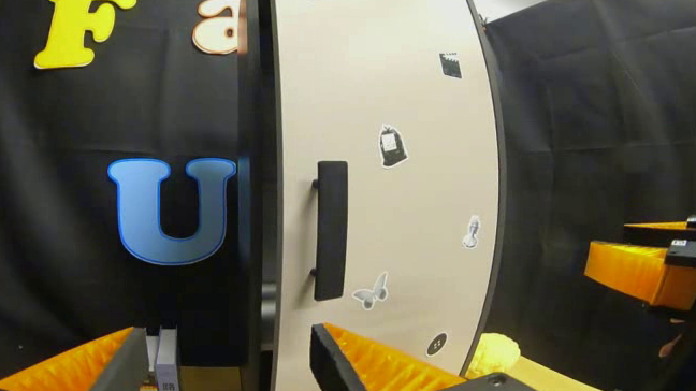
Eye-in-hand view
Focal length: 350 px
Looking from the camera, how much further away is the point at (110, 174) than the point at (337, 341) in centimeters? -> 53.9 centimetres.
Give the depth of the point at (153, 58) relative to the camera. [centimeters] -> 73.0 centimetres.
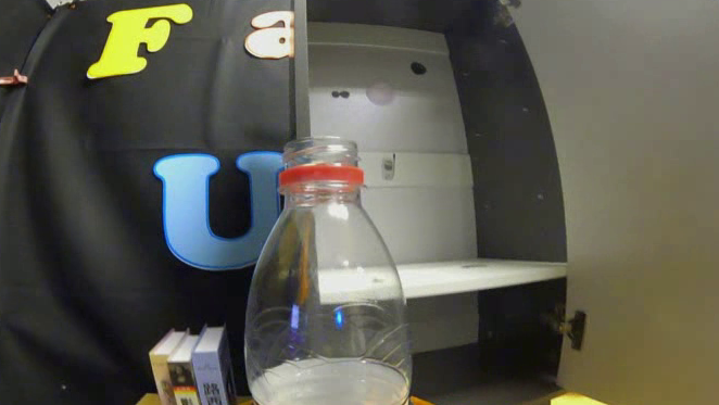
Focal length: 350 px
Looking from the camera, how much further away is the point at (559, 134) than the bottle near (328, 356) in centimeters? -> 34.2 centimetres.
Give the depth of the point at (86, 71) relative to the camera. [centimeters] -> 68.7 centimetres.
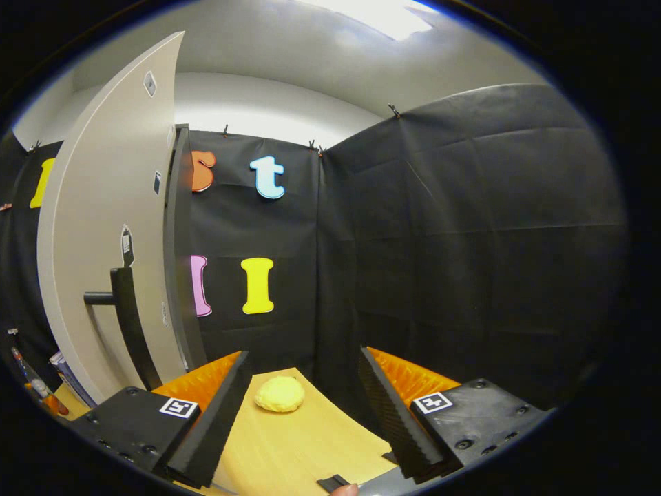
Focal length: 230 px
Looking from the camera, how much further away is the point at (307, 182) than the point at (375, 293) in centimeters? -> 33.5 centimetres.
Give the depth of the point at (168, 224) relative to the camera. [centimeters] -> 34.0 centimetres.
